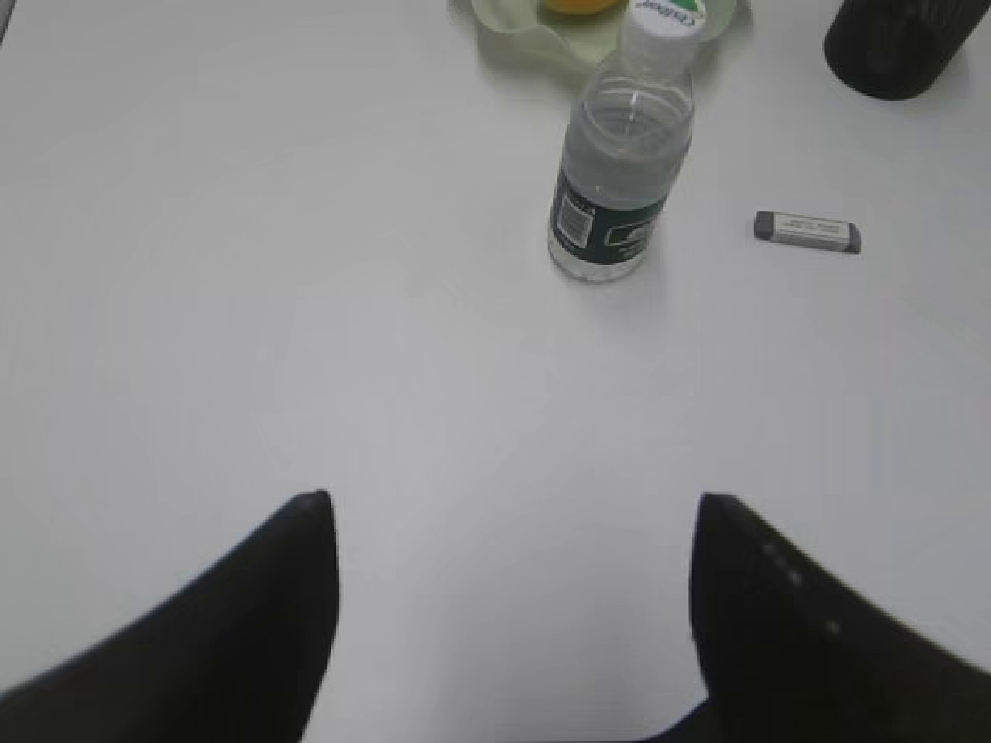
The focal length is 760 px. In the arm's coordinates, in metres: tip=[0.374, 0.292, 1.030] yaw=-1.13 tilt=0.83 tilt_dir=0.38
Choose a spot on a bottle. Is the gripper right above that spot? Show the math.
Bottle: at (627, 138)
Going straight down, the gripper lands at: (468, 669)
Error right in the image ~ 0.063 m
Error up in the image ~ 0.210 m
Image right, in the arm's axes = (cos(yaw), sin(yaw)) = (cos(-1.13), sin(-1.13)) = (0.427, -0.904)
Image up, in the arm's axes = (-sin(yaw), cos(yaw)) = (0.904, 0.427)
Move = error right * image right + error up * image up = 0.063 * (0.427, -0.904) + 0.210 * (0.904, 0.427) = (0.217, 0.033) m
Goal = tip + move = (0.374, 0.292) + (0.217, 0.033) = (0.591, 0.325) m
Distance to move = sqrt(0.217**2 + 0.033**2) = 0.219 m
Lined up (within 0.02 m)? 0.219 >= 0.02, so no
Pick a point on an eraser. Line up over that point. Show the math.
Eraser: at (799, 231)
Going straight down, the gripper lands at: (468, 669)
Error right in the image ~ 0.190 m
Error up in the image ~ 0.238 m
Image right, in the arm's axes = (cos(yaw), sin(yaw)) = (cos(-1.13), sin(-1.13)) = (0.427, -0.904)
Image up, in the arm's axes = (-sin(yaw), cos(yaw)) = (0.904, 0.427)
Move = error right * image right + error up * image up = 0.190 * (0.427, -0.904) + 0.238 * (0.904, 0.427) = (0.296, -0.070) m
Goal = tip + move = (0.374, 0.292) + (0.296, -0.070) = (0.670, 0.222) m
Distance to move = sqrt(0.296**2 + (-0.070)**2) = 0.304 m
Lined up to begin with (within 0.02 m)? 0.304 >= 0.02, so no
